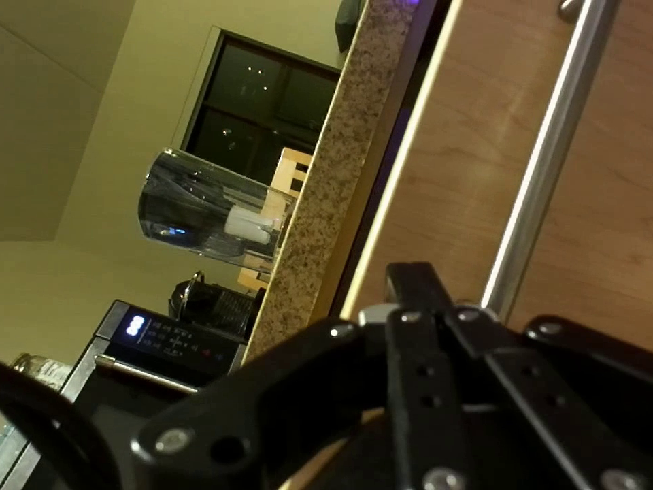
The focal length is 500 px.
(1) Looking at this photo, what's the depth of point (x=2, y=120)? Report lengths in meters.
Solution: approximately 3.82 meters
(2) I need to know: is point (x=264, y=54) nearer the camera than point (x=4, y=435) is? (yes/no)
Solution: no
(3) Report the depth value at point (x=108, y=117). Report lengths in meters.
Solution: approximately 4.82 meters
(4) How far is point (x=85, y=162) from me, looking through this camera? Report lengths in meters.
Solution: approximately 4.84 meters
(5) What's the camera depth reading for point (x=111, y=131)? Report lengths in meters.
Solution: approximately 4.83 meters
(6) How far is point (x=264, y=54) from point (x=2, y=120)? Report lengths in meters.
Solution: approximately 2.32 meters
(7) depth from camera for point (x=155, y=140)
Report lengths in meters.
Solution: approximately 4.85 meters
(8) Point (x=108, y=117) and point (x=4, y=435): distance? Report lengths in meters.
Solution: approximately 4.61 meters
